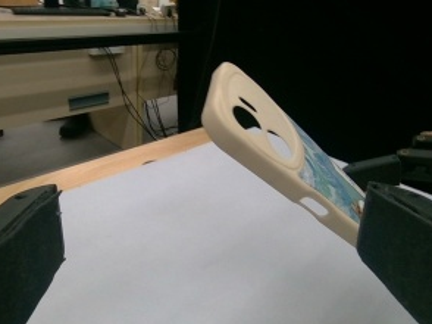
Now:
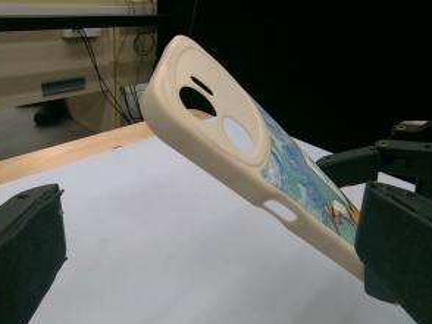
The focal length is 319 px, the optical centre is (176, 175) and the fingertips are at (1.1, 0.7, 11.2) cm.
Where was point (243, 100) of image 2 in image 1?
[280, 116]
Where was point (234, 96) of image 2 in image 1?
[273, 113]
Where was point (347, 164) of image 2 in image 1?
[371, 170]
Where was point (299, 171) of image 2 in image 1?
[328, 175]
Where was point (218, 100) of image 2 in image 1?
[261, 116]
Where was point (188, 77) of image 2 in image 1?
[237, 98]
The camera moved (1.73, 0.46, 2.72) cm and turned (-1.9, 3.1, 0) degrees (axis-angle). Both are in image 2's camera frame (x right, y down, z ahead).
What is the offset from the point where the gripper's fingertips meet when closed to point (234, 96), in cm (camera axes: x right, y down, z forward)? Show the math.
In image 1: (273, 113)
Lens distortion: small
Without the rotation = (273, 113) rotated by (1.9, -3.1, 0) degrees = (255, 103)
Parallax in x = 255 - 234 = 21 px
Pixels from centre = 255 - 176 = 79 px
Depth = (focal length * move right - pixels from centre * move ahead) / parallax = (319 * 1.73 - 79 * 2.72) / 21 = (551.87 - 214.88) / 21 = 336.99 / 21 = 16.0 cm
Right of the camera = (x - centre x) * depth / focal length = (234 - 176) * 16.0 / 319 = 2.9 cm
Down from the camera = (y - centre y) * depth / focal length = (96 - 175) * 16.0 / 319 = -4.0 cm
From the fingertips = (right, down, depth) - fingertips = (2.9, -4.0, 16.0) - (1.1, 0.7, 11.2) = (1.8, -4.7, 4.8) cm
Would the fingertips close on that exact spot? no
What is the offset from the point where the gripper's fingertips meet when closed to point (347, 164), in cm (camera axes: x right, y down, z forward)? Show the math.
In image 1: (371, 170)
Lens distortion: small
Without the rotation = (371, 170) rotated by (1.9, -3.1, 0) degrees = (348, 160)
Parallax in y = 160 - 164 = -4 px, too small to triangulate
Estimated depth ≈ 20.8 cm
Right of the camera = (x - centre x) * depth / focal length = (347 - 176) * 20.8 / 319 = 11.1 cm
Down from the camera = (y - centre y) * depth / focal length = (164 - 175) * 20.8 / 319 = -0.7 cm
From the fingertips = (right, down, depth) - fingertips = (11.1, -0.7, 20.8) - (1.1, 0.7, 11.2) = (10.0, -1.4, 9.6) cm
Would the fingertips close on that exact spot? no
